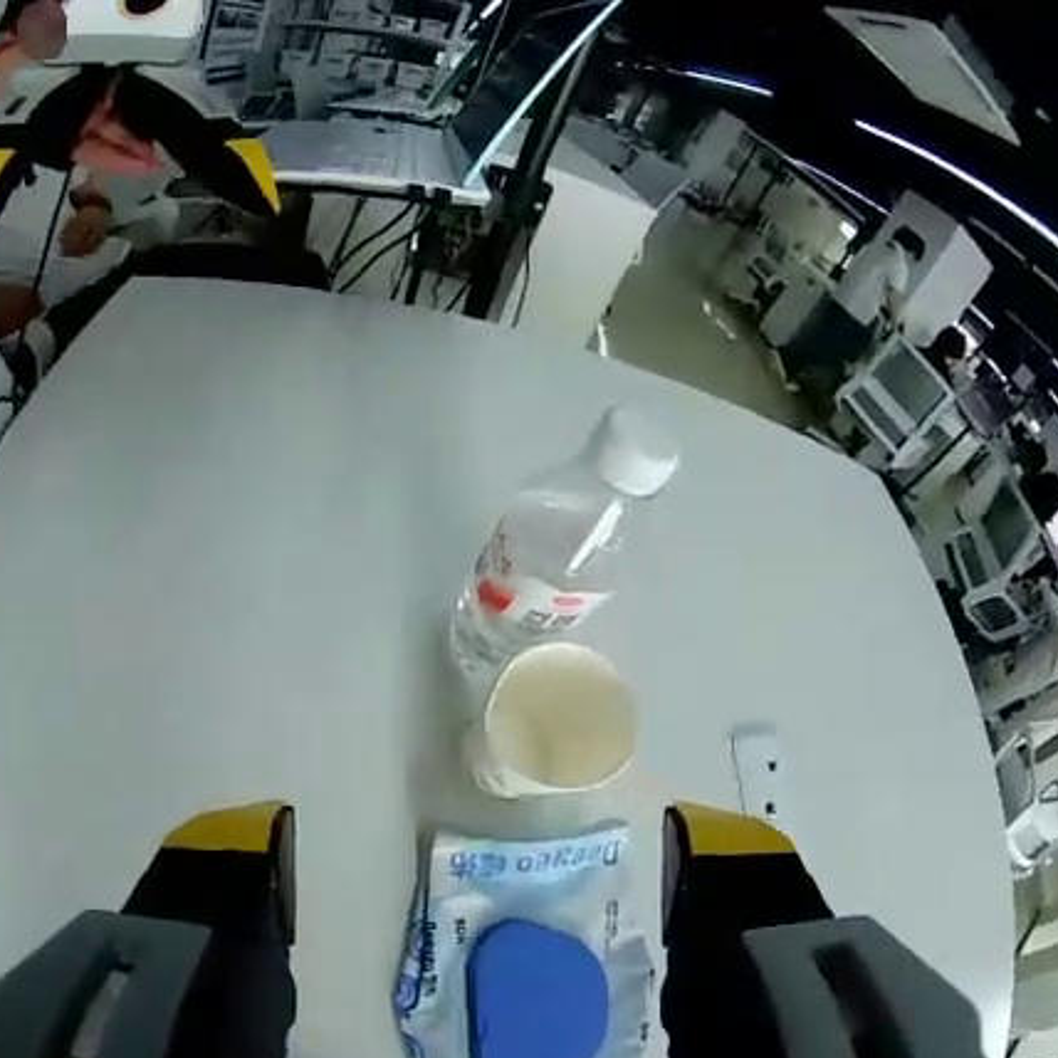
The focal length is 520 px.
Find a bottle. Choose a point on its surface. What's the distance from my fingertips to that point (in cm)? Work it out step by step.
Where the fingertips would meet: at (510, 789), depth ≈ 12.8 cm
Bottle: at (547, 562), depth ≈ 20.2 cm
Forward = object depth − fingertip depth = 20.2 − 12.8 = 7.4 cm
Right of the fingertips ≈ 2.0 cm
Down from the fingertips ≈ -6.1 cm
Straight-line distance = √(forward² + right² + down²) = √(7.4² + 2.0² + (-6.1)²) = 9.8 cm
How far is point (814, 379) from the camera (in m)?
2.65
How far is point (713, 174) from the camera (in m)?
3.30
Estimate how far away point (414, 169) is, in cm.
38.2
